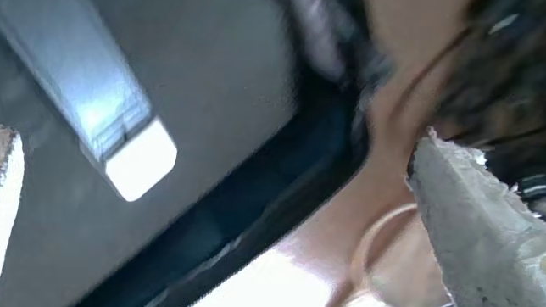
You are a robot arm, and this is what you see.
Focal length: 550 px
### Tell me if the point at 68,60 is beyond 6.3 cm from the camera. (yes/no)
yes

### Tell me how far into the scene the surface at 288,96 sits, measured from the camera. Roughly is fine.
roughly 25 cm

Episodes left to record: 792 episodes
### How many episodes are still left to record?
There are 792 episodes left to record.

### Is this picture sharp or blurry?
It is blurry, with most of the scene out of focus.

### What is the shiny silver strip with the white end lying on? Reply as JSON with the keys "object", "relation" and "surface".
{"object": "silver strip with a white end", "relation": "on", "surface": "dark grey surface"}

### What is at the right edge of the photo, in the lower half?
A rough, whitish gripper finger

